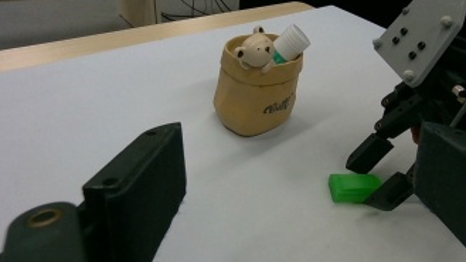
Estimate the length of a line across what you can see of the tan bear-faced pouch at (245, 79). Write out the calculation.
True size ~ 7.4 cm
Endpoints: (218, 74), (295, 90)
Size in pixels = sqrt((295 - 218)**2 + (90 - 74)**2) = 79 px
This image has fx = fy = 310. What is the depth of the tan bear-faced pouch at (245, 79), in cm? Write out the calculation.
Depth = focal length * true size / size in pixels = 310 * 7.4 / 79 = 29.0 cm
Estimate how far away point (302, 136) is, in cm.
31.7
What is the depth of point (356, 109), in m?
0.369
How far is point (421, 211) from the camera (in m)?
0.261
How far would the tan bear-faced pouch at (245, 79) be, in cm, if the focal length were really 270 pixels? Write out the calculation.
Depth = focal length * true size / size in pixels = 270 * 7.4 / 79 = 25.3 cm
